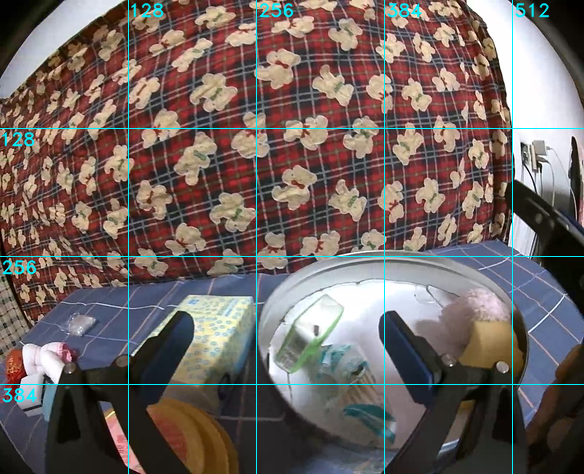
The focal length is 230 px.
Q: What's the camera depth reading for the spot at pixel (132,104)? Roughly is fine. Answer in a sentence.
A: Relative to the camera, the spot at pixel (132,104) sits at a depth of 264 mm.
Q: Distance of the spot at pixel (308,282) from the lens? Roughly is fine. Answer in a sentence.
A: The z-distance from the camera to the spot at pixel (308,282) is 282 mm.
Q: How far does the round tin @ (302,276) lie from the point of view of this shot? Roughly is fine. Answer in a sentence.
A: The depth of the round tin @ (302,276) is 270 mm.
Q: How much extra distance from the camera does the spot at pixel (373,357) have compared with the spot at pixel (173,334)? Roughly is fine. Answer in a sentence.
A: How much farther the spot at pixel (373,357) is than the spot at pixel (173,334) from the camera: 115 mm.
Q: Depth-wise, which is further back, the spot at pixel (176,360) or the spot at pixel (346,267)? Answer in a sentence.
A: Of the spot at pixel (176,360) and the spot at pixel (346,267), the more distant from the viewpoint is the spot at pixel (346,267).
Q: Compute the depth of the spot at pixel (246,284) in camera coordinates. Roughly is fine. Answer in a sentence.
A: The range from the camera to the spot at pixel (246,284) is 376 mm.
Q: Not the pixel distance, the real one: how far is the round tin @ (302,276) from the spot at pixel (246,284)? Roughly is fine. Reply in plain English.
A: Straight-line distance, the round tin @ (302,276) to the spot at pixel (246,284): 140 mm.
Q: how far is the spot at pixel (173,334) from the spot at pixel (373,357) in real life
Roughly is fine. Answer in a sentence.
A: From the spot at pixel (373,357) to the spot at pixel (173,334) it is 195 mm.
